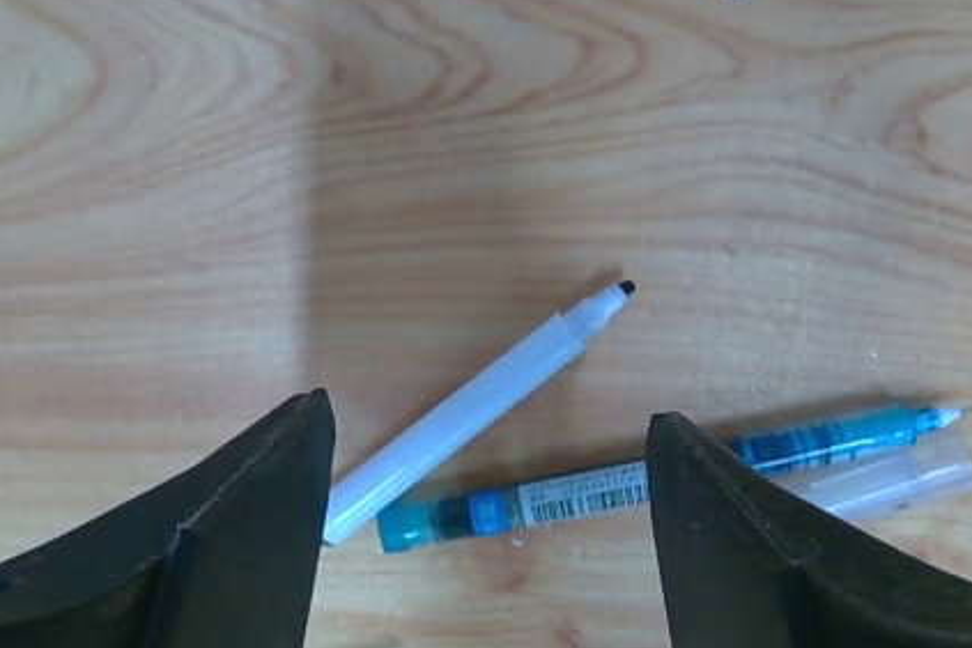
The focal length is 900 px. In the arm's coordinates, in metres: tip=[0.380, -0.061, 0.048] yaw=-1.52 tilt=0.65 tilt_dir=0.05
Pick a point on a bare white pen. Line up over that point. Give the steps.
Bare white pen: pixel (564, 334)
Spot straight below the gripper: (487, 368)
Gap right in the picture ~ 0.014 m
Gap up in the picture ~ 0.007 m
Picture right, in the arm's axes = (cos(yaw), sin(yaw)) = (cos(-1.52), sin(-1.52)) = (0.051, -0.999)
Picture up, in the arm's axes = (-sin(yaw), cos(yaw)) = (0.999, 0.051)
Move = gap right * picture right + gap up * picture up = 0.014 * (0.051, -0.999) + 0.007 * (0.999, 0.051) = (0.008, -0.014) m
Target = tip + move = (0.380, -0.061) + (0.008, -0.014) = (0.388, -0.075) m
Length of the move = sqrt(0.008**2 + (-0.014)**2) = 0.016 m
Already lined up (within 0.02 m)? 0.016 < 0.02, so yes
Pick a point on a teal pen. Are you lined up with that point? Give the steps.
Teal pen: pixel (499, 511)
Spot straight below the gripper: (487, 368)
Gap right in the picture ~ 0.003 m
Gap up in the picture ~ -0.030 m
Picture right, in the arm's axes = (cos(yaw), sin(yaw)) = (cos(-1.52), sin(-1.52)) = (0.051, -0.999)
Picture up, in the arm's axes = (-sin(yaw), cos(yaw)) = (0.999, 0.051)
Move = gap right * picture right + gap up * picture up = 0.003 * (0.051, -0.999) + (-0.030) * (0.999, 0.051) = (-0.030, -0.005) m
Target = tip + move = (0.380, -0.061) + (-0.030, -0.005) = (0.350, -0.066) m
Length of the move = sqrt((-0.030)**2 + (-0.005)**2) = 0.030 m
Lined up (within 0.02 m)? 0.030 >= 0.02, so no
